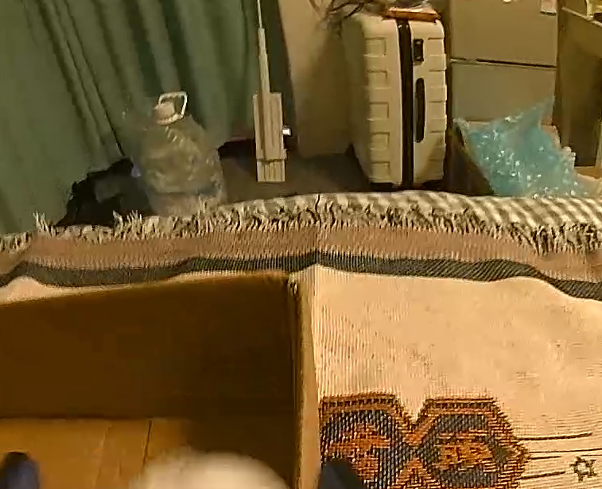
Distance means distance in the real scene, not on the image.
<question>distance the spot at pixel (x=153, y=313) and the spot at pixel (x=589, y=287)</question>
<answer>13.0 in.</answer>
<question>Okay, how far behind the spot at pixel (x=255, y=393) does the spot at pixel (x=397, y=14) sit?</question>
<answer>44.2 in.</answer>
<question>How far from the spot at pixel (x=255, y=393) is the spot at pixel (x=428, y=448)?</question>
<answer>4.1 in.</answer>
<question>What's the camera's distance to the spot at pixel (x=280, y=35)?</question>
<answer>70.4 in.</answer>
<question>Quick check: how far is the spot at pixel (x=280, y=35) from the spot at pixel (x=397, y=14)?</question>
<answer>22.0 in.</answer>
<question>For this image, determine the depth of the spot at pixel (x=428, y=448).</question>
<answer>10.0 in.</answer>
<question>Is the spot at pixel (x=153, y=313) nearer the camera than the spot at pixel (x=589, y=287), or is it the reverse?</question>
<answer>The spot at pixel (x=153, y=313).</answer>
